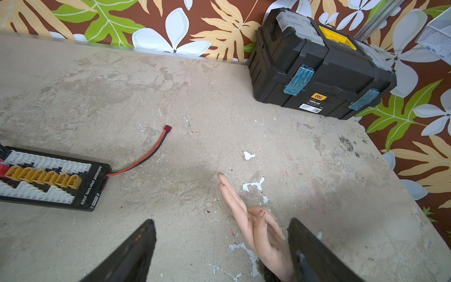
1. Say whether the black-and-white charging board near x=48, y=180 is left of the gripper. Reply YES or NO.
YES
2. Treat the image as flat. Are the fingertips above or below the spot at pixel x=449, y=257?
above
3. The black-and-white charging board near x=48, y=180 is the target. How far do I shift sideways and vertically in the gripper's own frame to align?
left: 25.0 cm and down: 6.4 cm
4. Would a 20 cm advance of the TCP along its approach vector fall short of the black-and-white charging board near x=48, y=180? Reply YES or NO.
NO
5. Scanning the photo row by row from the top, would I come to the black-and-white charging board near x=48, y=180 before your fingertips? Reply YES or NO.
YES
